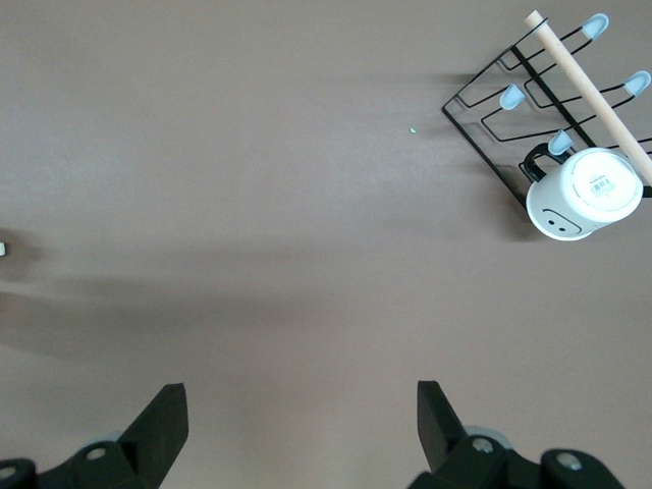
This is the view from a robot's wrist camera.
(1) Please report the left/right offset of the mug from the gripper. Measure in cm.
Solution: 30.9 to the right
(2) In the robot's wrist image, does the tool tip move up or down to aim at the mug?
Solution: up
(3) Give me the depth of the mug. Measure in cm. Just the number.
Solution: 43.4
